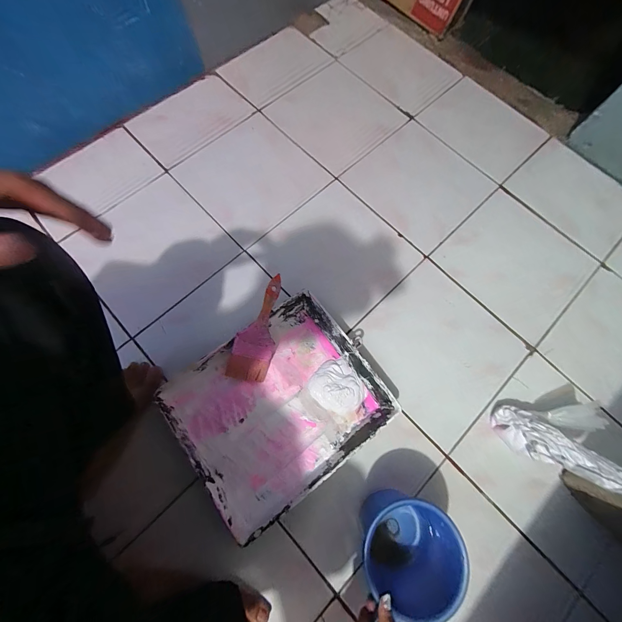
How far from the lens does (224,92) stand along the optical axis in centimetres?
75.9

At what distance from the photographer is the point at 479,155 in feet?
2.544

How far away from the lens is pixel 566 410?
0.514 m

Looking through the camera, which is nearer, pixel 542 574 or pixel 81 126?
pixel 542 574

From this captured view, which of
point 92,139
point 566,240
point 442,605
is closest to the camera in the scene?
point 442,605

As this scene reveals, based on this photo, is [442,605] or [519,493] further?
[519,493]

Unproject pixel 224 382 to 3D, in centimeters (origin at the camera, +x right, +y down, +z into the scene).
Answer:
(-16.4, 13.6, 53.6)

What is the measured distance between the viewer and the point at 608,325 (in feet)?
1.974

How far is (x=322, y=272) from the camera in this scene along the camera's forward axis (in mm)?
644

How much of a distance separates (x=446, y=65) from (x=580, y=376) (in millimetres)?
906

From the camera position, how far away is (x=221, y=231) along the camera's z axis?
66.1cm

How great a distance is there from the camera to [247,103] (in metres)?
0.761

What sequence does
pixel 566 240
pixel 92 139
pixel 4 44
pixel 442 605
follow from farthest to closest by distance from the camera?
pixel 92 139, pixel 566 240, pixel 4 44, pixel 442 605

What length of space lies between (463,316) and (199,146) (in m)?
0.764

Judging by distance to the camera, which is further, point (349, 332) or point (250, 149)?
point (250, 149)

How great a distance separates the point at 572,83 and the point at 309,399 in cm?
156.2

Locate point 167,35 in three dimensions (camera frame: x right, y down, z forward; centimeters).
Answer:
(-35.8, -68.8, 70.2)

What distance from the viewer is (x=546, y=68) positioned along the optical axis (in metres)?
1.060

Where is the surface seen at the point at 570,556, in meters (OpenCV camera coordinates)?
(0.459, 0.434, 0.497)

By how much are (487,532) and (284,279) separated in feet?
2.006

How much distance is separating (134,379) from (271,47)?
0.973m

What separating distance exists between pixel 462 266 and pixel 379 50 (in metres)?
0.706

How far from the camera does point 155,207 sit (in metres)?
0.679
